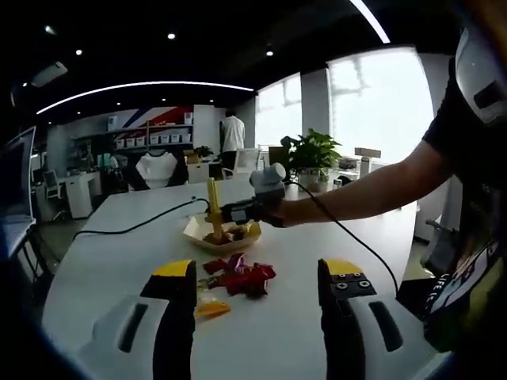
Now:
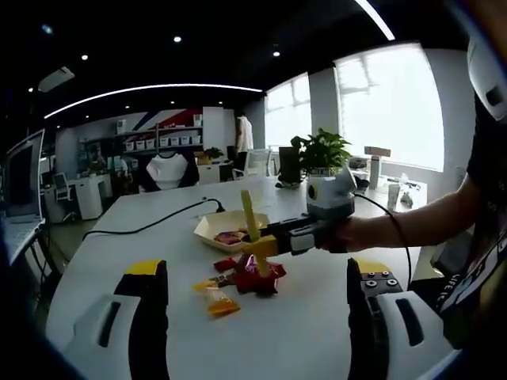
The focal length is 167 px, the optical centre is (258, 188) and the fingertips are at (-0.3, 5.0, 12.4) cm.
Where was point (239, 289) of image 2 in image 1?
[229, 291]
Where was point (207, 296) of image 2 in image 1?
[197, 298]
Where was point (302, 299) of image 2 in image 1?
[291, 301]
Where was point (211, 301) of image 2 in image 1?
[202, 303]
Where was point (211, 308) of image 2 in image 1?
[201, 310]
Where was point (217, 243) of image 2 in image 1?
[206, 244]
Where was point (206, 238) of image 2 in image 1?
[195, 239]
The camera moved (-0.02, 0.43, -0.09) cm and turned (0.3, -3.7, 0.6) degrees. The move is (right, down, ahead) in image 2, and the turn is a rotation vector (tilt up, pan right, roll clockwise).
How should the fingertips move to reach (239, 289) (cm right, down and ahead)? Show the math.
In image 1: (229, 291)
Lens distortion: too large to triangulate
Depth by eye ≈ 23.5 cm
Right of the camera ≈ -3.0 cm
Down from the camera ≈ 16.6 cm
Offset = (right, down, depth) − fingertips = (-3.0, 16.6, 23.5) − (-0.3, 5.0, 12.4) = (-2.7, 11.6, 11.1) cm
Would closing now pinch that exact spot? no
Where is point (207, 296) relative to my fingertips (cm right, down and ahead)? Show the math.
In image 1: (197, 298)
Lens distortion: too large to triangulate
Depth by eye ≈ 20.2 cm
Right of the camera ≈ -7.6 cm
Down from the camera ≈ 16.2 cm
Offset = (right, down, depth) − fingertips = (-7.6, 16.2, 20.2) − (-0.3, 5.0, 12.4) = (-7.3, 11.2, 7.8) cm
Would closing now pinch that exact spot? no
